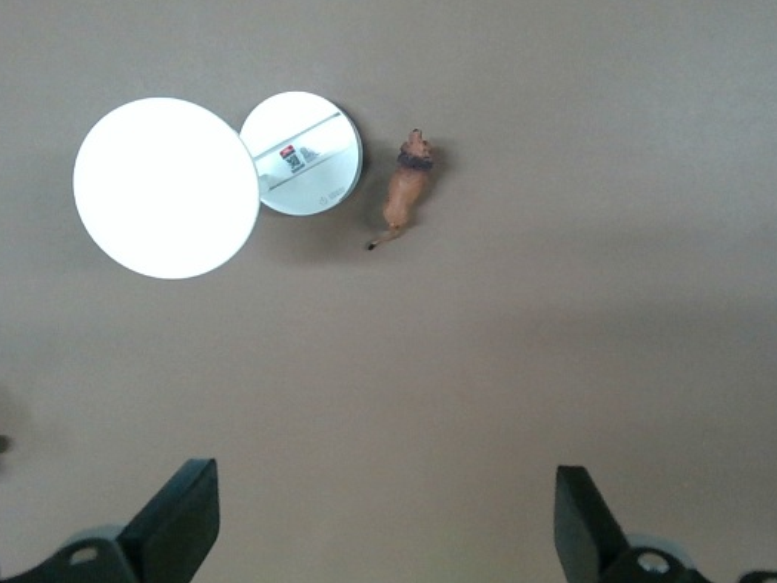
Input: How far is the tiny reddish-brown lion statue beyond where the jaws currently end, along the gripper axis? Roughly is fine.
Output: 376 millimetres
Input: How much up-down offset separates the tiny reddish-brown lion statue from the TCP's approach line in the tool frame? Roughly is fine.
Output: up 125 millimetres
